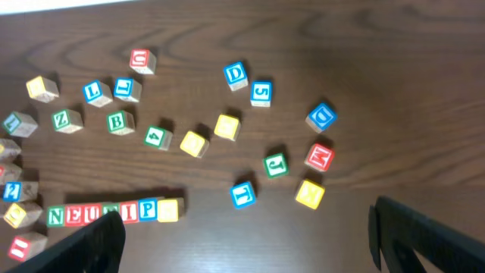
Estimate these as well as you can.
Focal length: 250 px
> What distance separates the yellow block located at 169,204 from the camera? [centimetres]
35.9 cm
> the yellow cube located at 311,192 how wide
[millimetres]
31 mm
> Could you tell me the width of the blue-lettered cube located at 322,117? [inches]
1.5 in
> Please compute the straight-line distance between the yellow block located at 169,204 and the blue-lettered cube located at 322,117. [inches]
10.1 in
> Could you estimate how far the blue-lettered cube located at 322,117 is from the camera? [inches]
13.9 in
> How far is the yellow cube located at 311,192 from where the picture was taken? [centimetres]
33.9 cm
